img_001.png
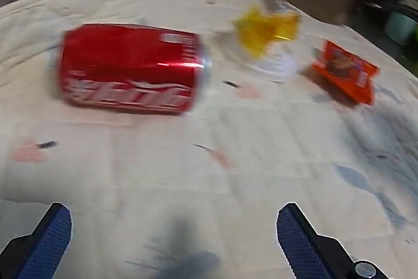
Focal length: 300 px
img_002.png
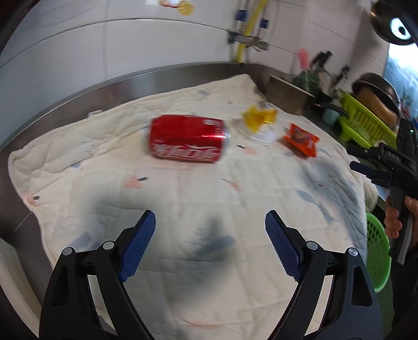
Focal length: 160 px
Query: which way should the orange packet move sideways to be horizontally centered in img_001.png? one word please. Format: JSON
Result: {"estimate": "left"}
